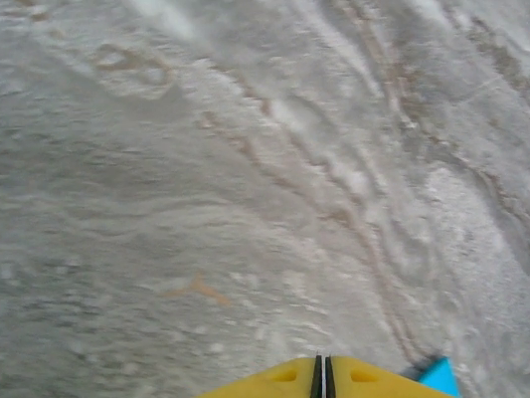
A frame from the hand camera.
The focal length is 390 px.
How far is it, along the gripper's heading, from the fingertips to the paper @ (440, 376), in millimetres? Roughly is fine. Number only. Answer: 56
The paper @ (440, 376) is on the left or the right of the end effector? Answer: right
